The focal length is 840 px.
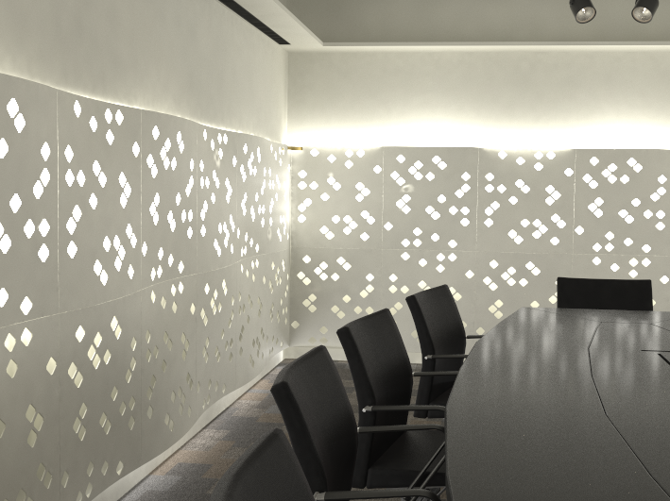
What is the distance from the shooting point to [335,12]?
5410mm

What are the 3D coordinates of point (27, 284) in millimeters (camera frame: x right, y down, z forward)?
(-839, 93, 2353)

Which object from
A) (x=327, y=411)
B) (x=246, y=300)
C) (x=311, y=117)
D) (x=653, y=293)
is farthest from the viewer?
(x=311, y=117)

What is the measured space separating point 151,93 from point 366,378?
159 centimetres

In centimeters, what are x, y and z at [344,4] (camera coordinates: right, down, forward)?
(6, -159, 540)

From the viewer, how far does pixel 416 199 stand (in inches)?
207

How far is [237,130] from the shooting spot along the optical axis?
14.5ft

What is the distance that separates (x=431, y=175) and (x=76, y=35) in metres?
3.06

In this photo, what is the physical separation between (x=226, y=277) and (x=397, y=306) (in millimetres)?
1732

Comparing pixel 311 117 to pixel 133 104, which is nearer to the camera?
pixel 133 104

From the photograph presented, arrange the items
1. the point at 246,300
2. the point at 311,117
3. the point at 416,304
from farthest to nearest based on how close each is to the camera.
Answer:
the point at 311,117
the point at 246,300
the point at 416,304

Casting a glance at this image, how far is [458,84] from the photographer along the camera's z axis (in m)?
5.31

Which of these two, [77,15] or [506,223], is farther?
[506,223]

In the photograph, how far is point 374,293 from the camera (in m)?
5.35

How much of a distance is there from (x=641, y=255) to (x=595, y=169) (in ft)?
1.97

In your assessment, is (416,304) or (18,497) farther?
(416,304)

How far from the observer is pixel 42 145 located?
2370mm

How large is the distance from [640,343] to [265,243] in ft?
8.53

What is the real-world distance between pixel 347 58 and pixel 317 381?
3.84m

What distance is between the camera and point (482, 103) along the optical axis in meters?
5.29

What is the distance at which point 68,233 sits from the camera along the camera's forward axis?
2540mm

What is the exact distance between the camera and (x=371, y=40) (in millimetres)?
5385

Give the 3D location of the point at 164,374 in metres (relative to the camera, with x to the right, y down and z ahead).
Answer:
(-0.66, 0.48, 3.33)
